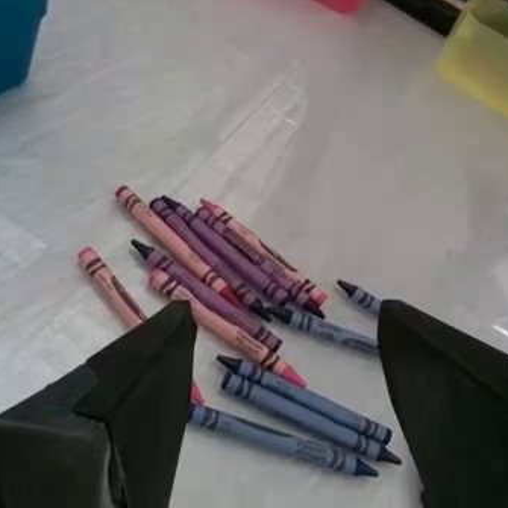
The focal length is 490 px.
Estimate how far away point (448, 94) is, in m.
0.523
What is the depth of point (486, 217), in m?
0.394
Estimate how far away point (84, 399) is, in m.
0.064
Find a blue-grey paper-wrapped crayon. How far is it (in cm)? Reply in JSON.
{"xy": [244, 388], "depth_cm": 21.7}
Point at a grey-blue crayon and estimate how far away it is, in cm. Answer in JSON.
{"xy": [360, 296], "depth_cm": 28.3}
